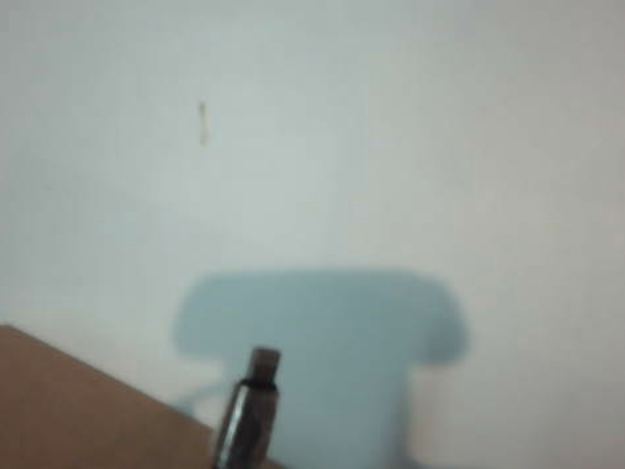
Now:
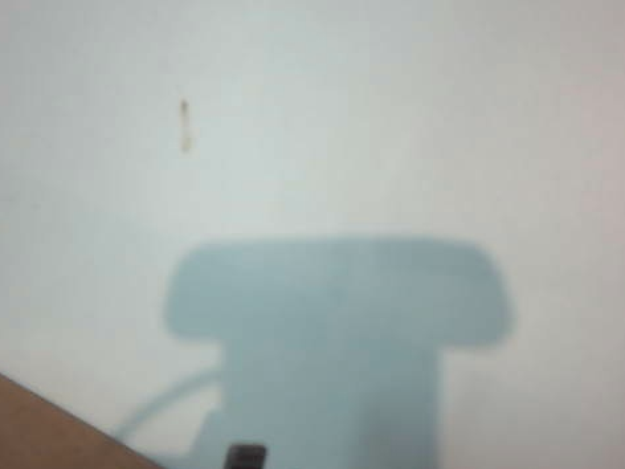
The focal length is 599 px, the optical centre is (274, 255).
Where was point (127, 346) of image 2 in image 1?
[148, 311]
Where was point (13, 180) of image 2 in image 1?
[50, 169]
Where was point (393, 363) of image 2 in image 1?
[373, 321]
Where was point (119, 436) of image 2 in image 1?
[140, 387]
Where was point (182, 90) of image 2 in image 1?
[200, 95]
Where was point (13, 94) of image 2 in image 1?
[53, 96]
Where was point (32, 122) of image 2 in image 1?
[68, 120]
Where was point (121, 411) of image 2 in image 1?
[141, 366]
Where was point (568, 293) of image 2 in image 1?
[512, 262]
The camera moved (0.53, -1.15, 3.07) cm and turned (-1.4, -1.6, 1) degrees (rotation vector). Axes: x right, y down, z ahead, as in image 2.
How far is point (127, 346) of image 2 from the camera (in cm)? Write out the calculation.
Same point in image 1: (148, 311)
Lens distortion: small
With the camera's turn undone = (148, 311) rotated by (1.4, 1.6, -1) degrees = (166, 298)
Shift in y = 298 - 346 = -48 px
Pixels from centre = 298 - 255 = 43 px
Depth = (focal length * move down - pixels from centre * move ahead) / shift = (599 * (-1.15) - 43 * 3.07) / (-48) = (-688.85 - 132.01) / (-48) = -820.86 / (-48) = 17.1 cm
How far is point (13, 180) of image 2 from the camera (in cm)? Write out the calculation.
Same point in image 1: (50, 169)
Lens distortion: small
With the camera's turn undone = (50, 169) rotated by (1.4, 1.6, -1) degrees = (67, 159)
Shift in x = 67 - 13 = 54 px
Pixels from centre = 67 - 274 = -207 px
Depth = (focal length * move right - pixels from centre * move ahead) / shift = (599 * 0.53 - (-207) * 3.07) / 54 = (317.47 - (-635.49)) / 54 = 952.96 / 54 = 17.6 cm
